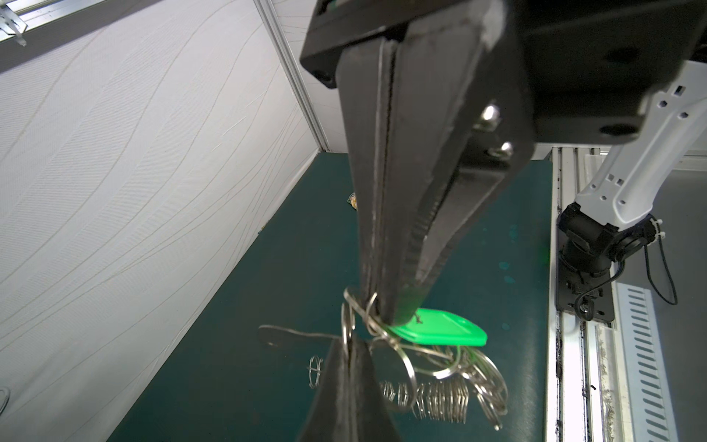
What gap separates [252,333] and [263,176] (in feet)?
1.420

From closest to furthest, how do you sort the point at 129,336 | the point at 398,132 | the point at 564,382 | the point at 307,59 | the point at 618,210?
the point at 398,132, the point at 307,59, the point at 618,210, the point at 564,382, the point at 129,336

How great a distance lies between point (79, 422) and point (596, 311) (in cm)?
95.2

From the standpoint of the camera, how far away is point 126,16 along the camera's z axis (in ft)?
1.527

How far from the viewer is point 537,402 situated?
357 mm

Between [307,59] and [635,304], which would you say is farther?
[635,304]

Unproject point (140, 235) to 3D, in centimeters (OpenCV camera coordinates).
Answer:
(-44.9, 4.5, 53.2)

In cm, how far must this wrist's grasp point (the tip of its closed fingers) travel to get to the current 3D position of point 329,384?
2.4

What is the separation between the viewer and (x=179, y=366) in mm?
566

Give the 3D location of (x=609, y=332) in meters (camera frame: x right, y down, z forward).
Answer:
(0.396, 0.171, 0.378)

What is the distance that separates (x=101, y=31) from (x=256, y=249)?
0.526 meters

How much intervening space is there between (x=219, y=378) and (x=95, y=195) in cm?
41.4

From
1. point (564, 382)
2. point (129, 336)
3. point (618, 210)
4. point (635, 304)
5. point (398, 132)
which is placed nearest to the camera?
point (398, 132)

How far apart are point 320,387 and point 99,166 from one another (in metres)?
0.618

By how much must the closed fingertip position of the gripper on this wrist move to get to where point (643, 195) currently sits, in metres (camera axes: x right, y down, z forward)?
(0.355, -0.071, 0.203)

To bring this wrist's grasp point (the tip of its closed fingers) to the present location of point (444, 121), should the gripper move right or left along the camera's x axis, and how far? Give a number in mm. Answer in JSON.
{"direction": "right", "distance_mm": 20}

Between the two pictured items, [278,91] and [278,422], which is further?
[278,91]

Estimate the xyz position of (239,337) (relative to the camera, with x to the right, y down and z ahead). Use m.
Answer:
(-0.251, 0.265, 0.568)

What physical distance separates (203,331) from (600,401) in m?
0.751

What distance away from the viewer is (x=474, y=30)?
0.046 meters

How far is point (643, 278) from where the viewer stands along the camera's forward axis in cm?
40.5

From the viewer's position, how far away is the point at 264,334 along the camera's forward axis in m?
0.548

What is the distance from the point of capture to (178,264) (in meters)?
0.607

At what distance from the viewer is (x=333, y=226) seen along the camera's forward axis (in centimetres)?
69.5

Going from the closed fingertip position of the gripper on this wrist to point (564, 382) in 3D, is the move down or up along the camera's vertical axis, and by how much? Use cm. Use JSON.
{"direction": "down", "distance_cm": 18.1}

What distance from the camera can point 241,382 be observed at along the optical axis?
501 mm

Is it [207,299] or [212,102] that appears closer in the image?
[212,102]
